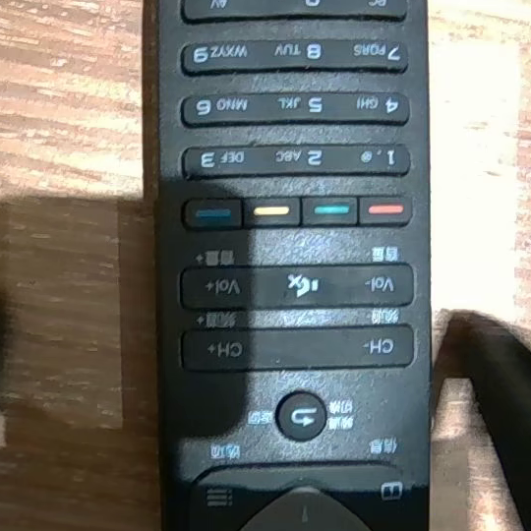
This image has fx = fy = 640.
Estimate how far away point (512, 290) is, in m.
0.131
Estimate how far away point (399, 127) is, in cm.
11.3
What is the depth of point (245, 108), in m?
0.112
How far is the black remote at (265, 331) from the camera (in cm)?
11.3
